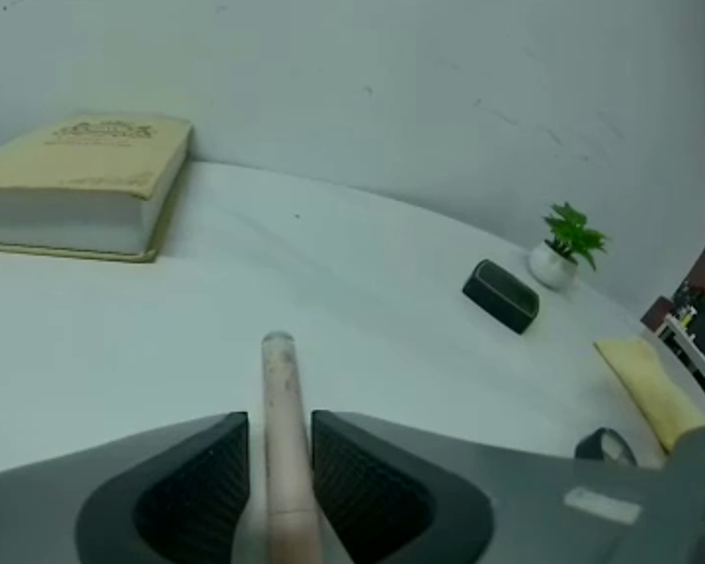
how far away is the makeup tube near (284,414) from point (411,303)
Answer in centimeters. about 13.7 centimetres
Out of point (278,162) and the makeup tube near (284,414), which one is the farther away? point (278,162)
distance camera point (311,211)
Answer in centimeters. about 28.9 centimetres
